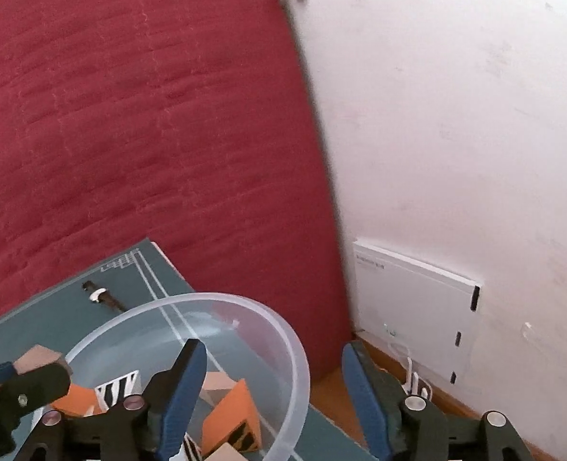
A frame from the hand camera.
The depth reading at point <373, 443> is 0.064 meters.
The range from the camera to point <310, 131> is 0.767 meters.
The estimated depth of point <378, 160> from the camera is 0.680 meters.
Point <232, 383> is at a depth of 0.188 meters.
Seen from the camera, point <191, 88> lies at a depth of 0.573 meters.
